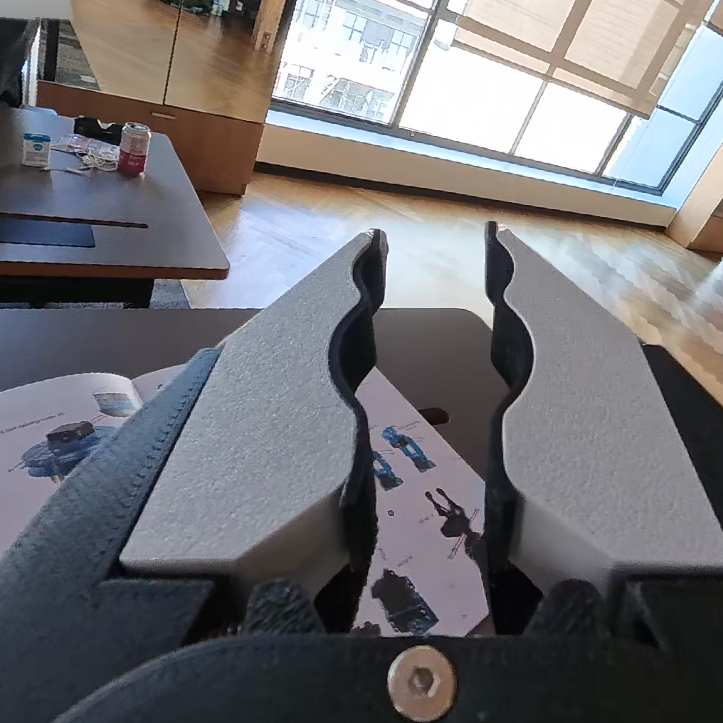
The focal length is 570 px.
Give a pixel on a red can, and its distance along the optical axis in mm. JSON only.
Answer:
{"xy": [134, 149], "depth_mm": 1507}

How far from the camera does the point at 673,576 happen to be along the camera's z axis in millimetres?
62

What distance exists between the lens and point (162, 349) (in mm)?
505

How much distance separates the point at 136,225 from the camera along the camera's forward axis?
4.519ft

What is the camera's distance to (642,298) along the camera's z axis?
13.283 ft

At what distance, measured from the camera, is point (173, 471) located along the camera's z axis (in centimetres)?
8.1

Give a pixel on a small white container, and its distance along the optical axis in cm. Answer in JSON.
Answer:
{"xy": [36, 150], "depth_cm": 140.1}

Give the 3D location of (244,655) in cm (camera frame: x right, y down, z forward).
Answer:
(-1.0, 2.6, 5.9)

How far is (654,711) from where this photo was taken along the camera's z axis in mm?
50

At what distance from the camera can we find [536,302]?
101 millimetres

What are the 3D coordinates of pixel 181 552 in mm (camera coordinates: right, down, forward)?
(-19, 20, 72)

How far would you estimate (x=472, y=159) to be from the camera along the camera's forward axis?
426.2cm
